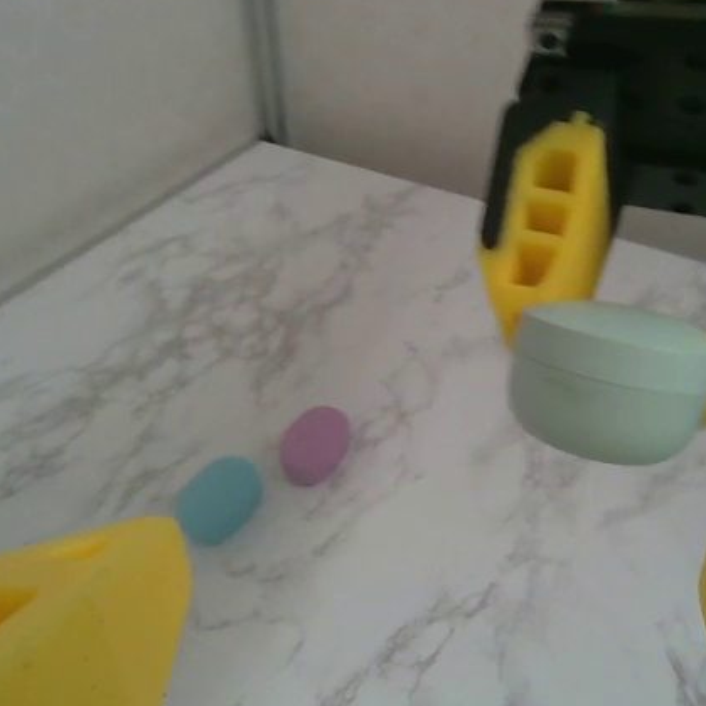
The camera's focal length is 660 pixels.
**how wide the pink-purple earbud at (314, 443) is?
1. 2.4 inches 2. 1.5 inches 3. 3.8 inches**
1

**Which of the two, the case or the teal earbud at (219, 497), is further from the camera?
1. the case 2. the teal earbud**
2

